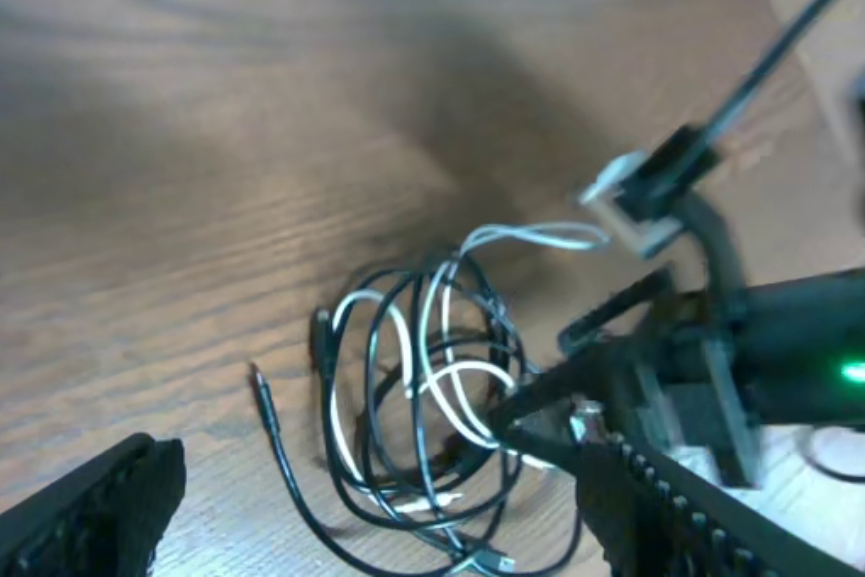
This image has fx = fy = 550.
Operator: Measure the gap from the fingertips to the green light at (860, 372). (in cm) A rough figure will do.
Robot: 19 centimeters.
